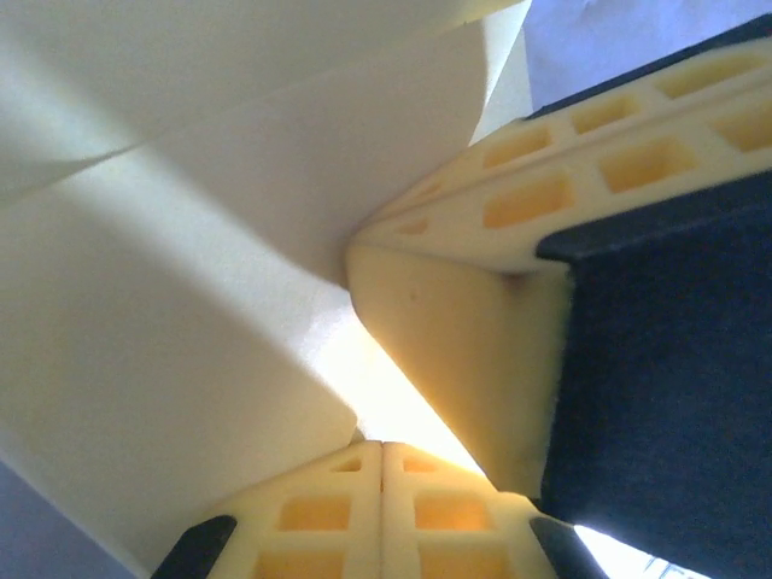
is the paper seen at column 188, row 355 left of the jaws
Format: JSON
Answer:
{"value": true}
